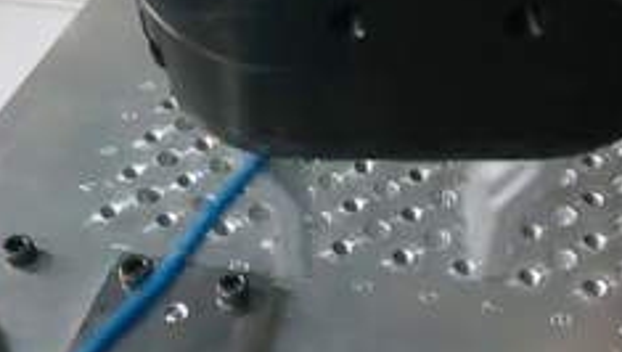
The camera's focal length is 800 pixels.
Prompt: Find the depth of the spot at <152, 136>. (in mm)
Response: ~306 millimeters

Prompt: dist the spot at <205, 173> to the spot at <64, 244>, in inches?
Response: ~2.1 inches

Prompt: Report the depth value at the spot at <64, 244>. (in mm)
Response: ~263 millimeters

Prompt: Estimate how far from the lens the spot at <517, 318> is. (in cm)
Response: ~23.9 centimeters

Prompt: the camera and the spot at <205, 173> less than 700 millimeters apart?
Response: yep

